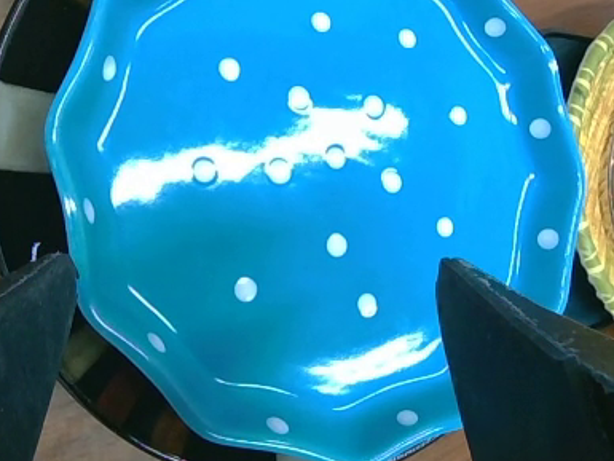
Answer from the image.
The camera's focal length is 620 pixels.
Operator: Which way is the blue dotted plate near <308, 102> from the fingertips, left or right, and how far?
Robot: Right by 1.6 cm
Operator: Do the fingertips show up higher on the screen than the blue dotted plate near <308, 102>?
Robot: No
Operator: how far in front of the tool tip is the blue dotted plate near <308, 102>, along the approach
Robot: Approx. 8.5 cm
